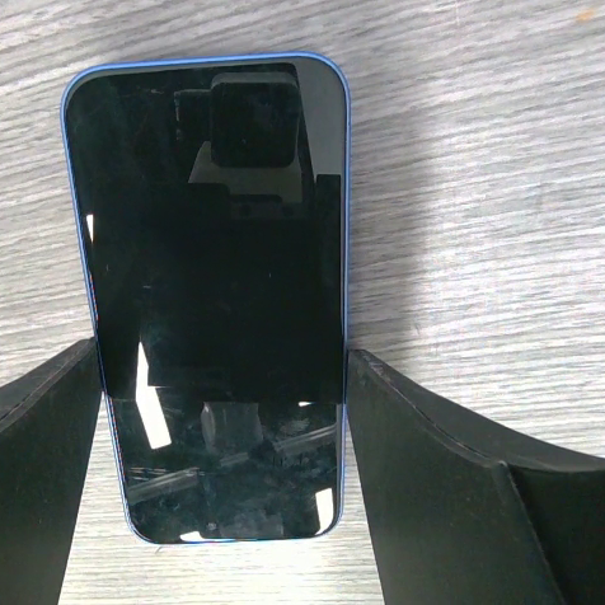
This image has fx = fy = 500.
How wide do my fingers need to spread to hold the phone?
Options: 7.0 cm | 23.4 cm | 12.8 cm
7.0 cm
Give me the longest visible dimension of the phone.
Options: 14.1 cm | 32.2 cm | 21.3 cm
14.1 cm
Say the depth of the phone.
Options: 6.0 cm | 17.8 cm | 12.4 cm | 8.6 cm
12.4 cm
